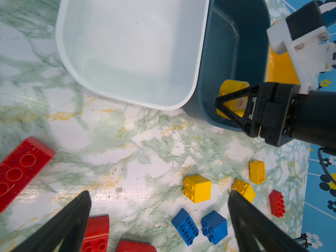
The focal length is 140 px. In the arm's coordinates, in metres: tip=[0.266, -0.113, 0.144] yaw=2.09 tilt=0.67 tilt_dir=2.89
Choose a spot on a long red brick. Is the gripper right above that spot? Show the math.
Long red brick: pixel (10, 174)
Spot straight below the gripper: (113, 153)
Gap right in the picture ≈ -0.107 m
Gap up in the picture ≈ -0.003 m
Picture right, in the arm's axes = (cos(yaw), sin(yaw)) = (cos(2.09), sin(2.09)) = (-0.496, 0.868)
Picture up, in the arm's axes = (-sin(yaw), cos(yaw)) = (-0.868, -0.496)
Move = gap right × picture right + gap up × picture up = -0.107 × (-0.496, 0.868) + (-0.003) × (-0.868, -0.496) = (0.056, -0.091) m
Goal = tip + move = (0.266, -0.113) + (0.056, -0.091) = (0.322, -0.204) m
Length of the move = √(0.056² + (-0.091)²) = 0.107 m
Lined up (within 0.02 m)? 0.107 ≥ 0.02, so no
